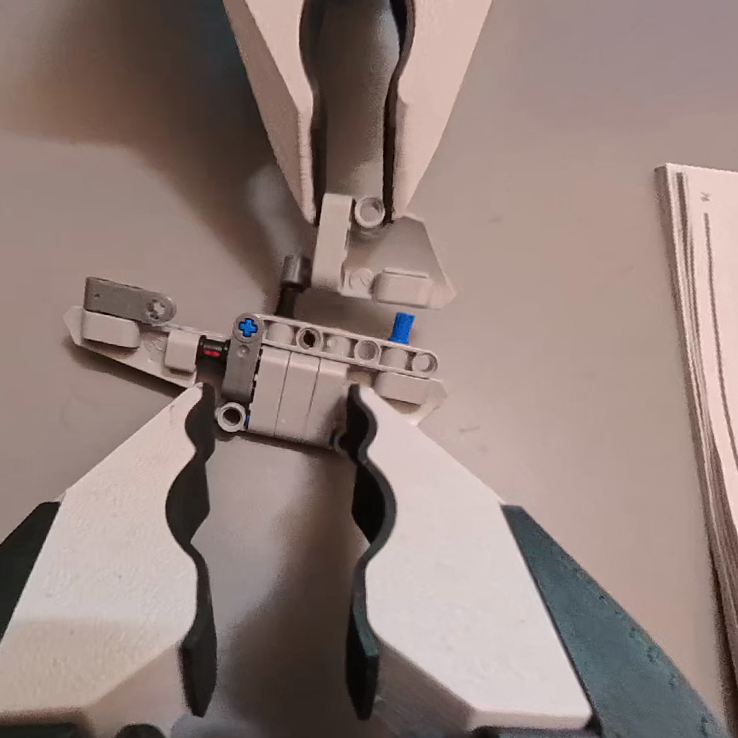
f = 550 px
1. what depth is pixel (194,8) at
approximately 21.1 cm
2. what depth is pixel (240,151) at
approximately 19.0 cm
3. what depth is pixel (255,566) at
approximately 13.6 cm
4. what depth is pixel (287,626) at
approximately 13.2 cm
5. what depth is pixel (630,336) at
approximately 19.0 cm
6. what depth is pixel (528,427) at
approximately 16.9 cm
